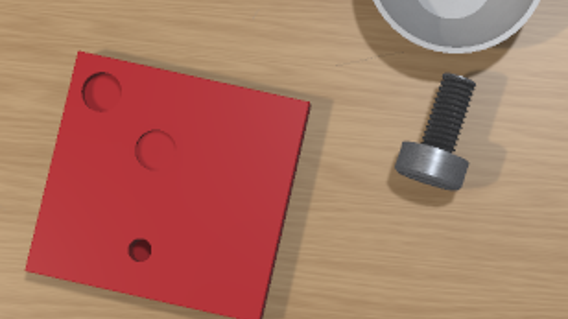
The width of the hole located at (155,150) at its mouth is 0.02 metres.
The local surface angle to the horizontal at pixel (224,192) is 0°.
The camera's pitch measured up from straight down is 7°.
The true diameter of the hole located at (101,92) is 0.02 metres.
